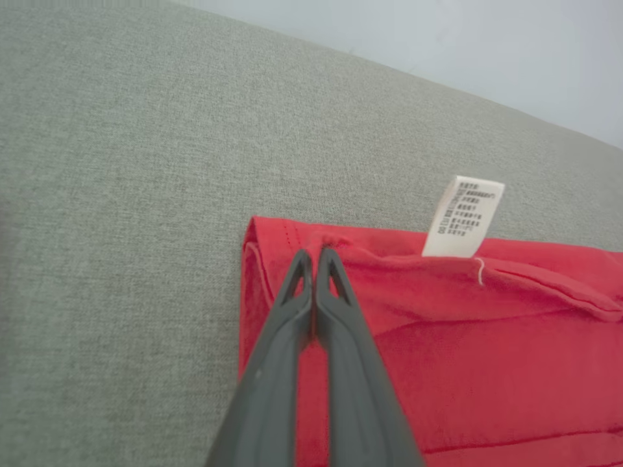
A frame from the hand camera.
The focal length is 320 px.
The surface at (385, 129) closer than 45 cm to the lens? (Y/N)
Y.
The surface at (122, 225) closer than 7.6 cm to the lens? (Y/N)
N.
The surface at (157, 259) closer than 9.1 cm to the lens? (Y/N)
N.
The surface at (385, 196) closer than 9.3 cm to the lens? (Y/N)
N.
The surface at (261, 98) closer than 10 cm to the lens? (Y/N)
N.
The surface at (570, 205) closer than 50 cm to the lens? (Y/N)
Y.
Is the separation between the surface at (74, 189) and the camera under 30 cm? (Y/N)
Y.
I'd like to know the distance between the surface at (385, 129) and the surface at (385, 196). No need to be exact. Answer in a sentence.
It's about 7 cm.
